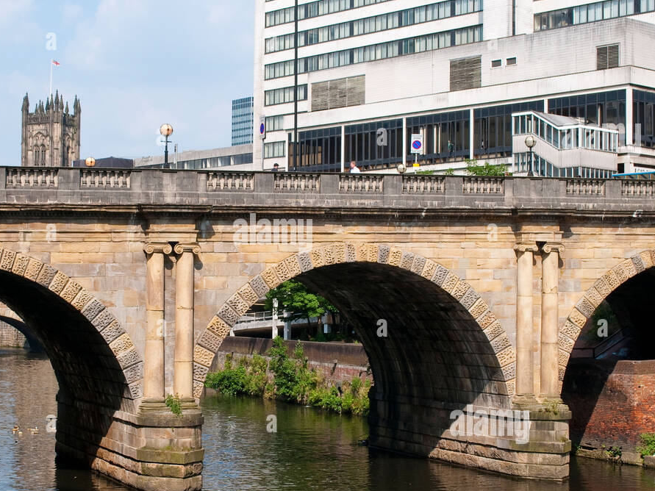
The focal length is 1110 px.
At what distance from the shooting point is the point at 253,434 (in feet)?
178

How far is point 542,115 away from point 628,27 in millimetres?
8344

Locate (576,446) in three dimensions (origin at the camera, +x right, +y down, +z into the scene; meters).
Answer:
(10.58, 8.55, 47.61)

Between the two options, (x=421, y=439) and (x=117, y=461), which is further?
(x=421, y=439)

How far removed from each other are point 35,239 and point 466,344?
17542 millimetres

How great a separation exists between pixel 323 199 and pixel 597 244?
1125cm

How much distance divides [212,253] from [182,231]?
146 cm

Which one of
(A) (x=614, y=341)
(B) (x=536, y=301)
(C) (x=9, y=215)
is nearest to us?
(C) (x=9, y=215)

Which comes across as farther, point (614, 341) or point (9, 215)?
point (614, 341)

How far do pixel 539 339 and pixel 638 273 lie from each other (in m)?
5.76

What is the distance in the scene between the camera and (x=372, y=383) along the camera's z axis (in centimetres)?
6134

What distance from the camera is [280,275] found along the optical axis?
127ft

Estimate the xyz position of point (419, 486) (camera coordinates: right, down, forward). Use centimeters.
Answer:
(342, 900, 4146)

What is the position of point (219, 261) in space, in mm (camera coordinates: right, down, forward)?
(-3702, 541, 37923)

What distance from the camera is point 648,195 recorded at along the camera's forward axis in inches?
1752

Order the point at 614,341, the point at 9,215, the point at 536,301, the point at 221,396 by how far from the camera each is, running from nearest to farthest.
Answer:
1. the point at 9,215
2. the point at 536,301
3. the point at 614,341
4. the point at 221,396

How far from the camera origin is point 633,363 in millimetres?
45138

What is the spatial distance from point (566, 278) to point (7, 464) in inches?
917

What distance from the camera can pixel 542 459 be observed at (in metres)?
41.5

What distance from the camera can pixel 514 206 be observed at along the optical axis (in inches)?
1646

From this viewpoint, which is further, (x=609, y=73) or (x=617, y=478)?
(x=609, y=73)

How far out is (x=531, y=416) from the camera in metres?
41.6

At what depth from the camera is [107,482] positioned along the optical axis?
130ft
